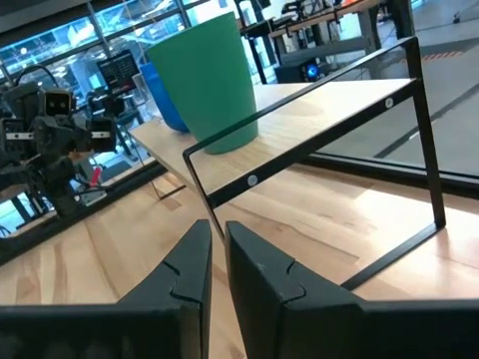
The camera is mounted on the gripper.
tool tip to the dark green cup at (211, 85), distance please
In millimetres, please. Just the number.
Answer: 166
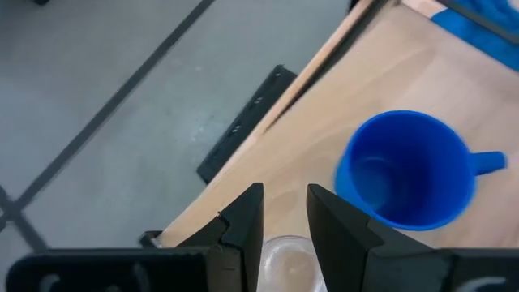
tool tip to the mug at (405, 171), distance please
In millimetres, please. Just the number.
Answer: 191
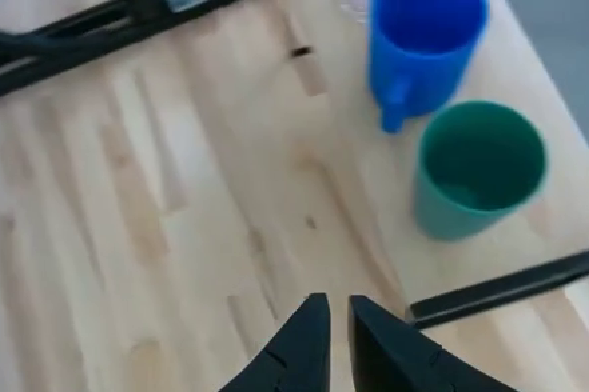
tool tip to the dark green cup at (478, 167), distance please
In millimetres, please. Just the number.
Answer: 254
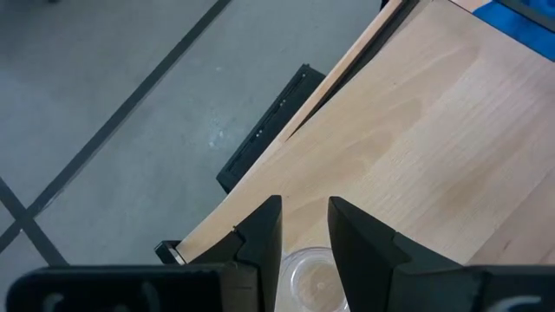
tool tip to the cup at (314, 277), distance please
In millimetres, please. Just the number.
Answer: 203
